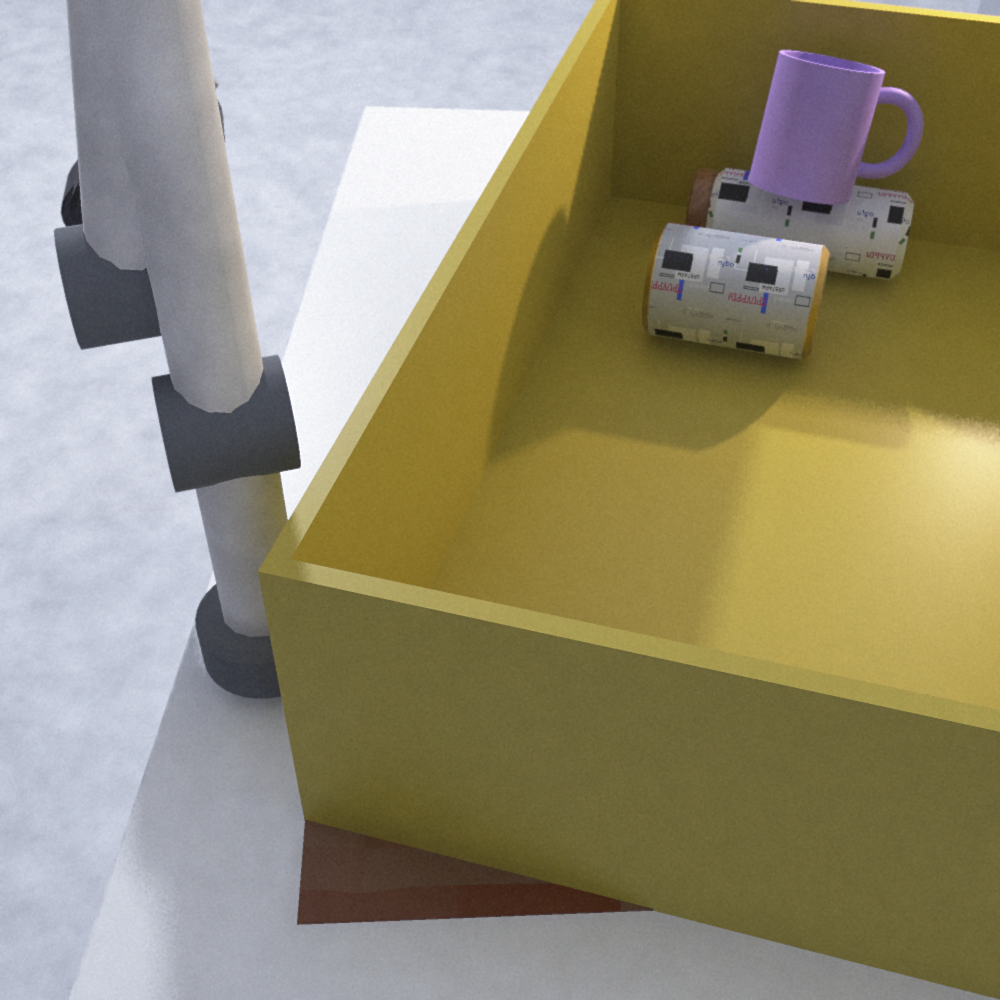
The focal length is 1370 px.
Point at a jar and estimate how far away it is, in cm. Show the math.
Pixel: (843, 228)
Edges: (688, 204), (907, 237)
Size in pixels = sqrt((907 - 688)^2 + (237 - 204)^2) = 221 px
True size: about 15.0 cm
Distance from the camera = focal length * true size / size in pixels = 1370 * 15.0 / 221 = 93.0 cm
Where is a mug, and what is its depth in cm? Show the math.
Pixel: (825, 128)
Edges: (764, 116), (914, 152)
Size in pixels = sqrt((914 - 764)^2 + (152 - 116)^2) = 154 px
True size: about 10.5 cm
Distance from the camera = focal length * true size / size in pixels = 1370 * 10.5 / 154 = 93.4 cm
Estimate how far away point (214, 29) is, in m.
2.744
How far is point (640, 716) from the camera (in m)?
0.525
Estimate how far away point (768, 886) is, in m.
0.575
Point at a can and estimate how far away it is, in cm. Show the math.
Pixel: (734, 290)
Edges: (646, 275), (820, 303)
Size in pixels = sqrt((820 - 646)^2 + (303 - 275)^2) = 176 px
True size: about 11.0 cm
Distance from the camera = focal length * true size / size in pixels = 1370 * 11.0 / 176 = 85.6 cm
